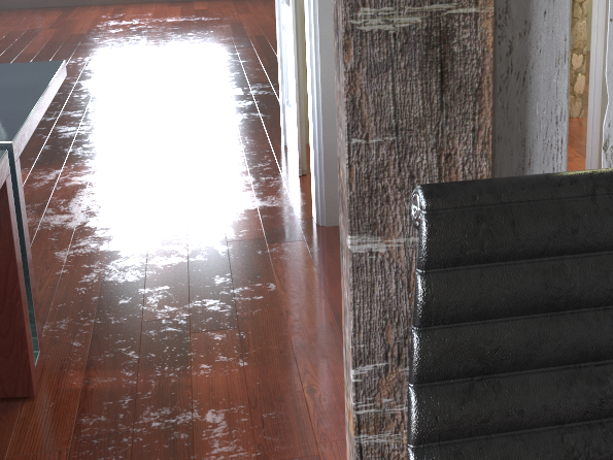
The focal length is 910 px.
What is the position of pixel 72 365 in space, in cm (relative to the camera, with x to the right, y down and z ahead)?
(-65, 37, 264)

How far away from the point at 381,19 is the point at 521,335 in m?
0.39

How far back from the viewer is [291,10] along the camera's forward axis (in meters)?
3.90

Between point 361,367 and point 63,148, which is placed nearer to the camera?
point 361,367

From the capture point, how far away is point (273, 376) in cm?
253

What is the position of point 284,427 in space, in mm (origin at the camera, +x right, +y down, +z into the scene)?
(-50, 478, 2302)

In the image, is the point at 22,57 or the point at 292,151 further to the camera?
the point at 22,57

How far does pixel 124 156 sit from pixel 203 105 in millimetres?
1058

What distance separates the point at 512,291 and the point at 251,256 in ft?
8.31

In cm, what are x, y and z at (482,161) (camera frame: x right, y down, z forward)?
(21, -8, 108)

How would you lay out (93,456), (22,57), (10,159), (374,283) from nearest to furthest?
(374,283) < (93,456) < (10,159) < (22,57)

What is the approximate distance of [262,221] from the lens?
3.63m

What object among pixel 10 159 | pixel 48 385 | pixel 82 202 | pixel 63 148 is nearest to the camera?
pixel 10 159

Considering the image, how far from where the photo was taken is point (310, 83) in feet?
11.0

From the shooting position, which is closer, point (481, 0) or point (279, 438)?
point (481, 0)

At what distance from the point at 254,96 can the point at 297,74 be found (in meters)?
1.76

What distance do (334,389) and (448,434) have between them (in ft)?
5.41

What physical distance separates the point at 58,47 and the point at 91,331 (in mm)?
5348

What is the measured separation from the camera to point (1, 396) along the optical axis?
2.49 metres

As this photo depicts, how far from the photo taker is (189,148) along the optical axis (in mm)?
4655

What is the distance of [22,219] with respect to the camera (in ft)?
8.04

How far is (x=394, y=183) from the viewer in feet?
3.54

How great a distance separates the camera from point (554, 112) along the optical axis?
112cm
